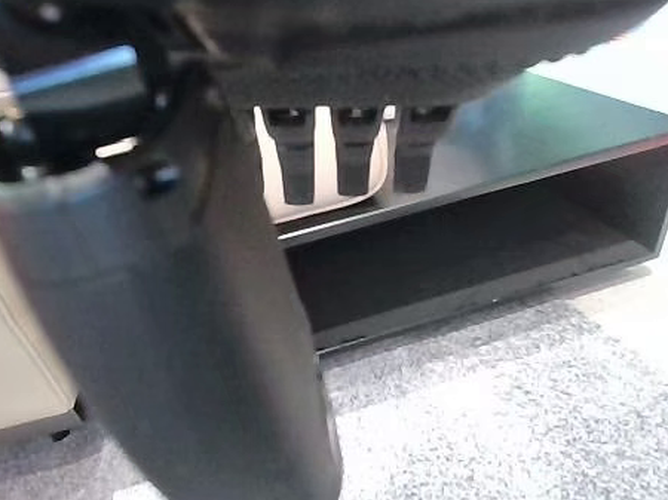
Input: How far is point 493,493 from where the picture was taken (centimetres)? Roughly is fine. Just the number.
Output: 42
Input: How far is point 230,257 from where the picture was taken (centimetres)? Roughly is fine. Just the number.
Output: 6
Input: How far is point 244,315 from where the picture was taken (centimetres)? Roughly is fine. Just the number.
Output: 7
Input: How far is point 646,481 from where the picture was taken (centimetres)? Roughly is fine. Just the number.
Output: 41
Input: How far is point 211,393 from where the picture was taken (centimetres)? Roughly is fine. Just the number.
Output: 7
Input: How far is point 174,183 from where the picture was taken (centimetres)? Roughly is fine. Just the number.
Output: 5
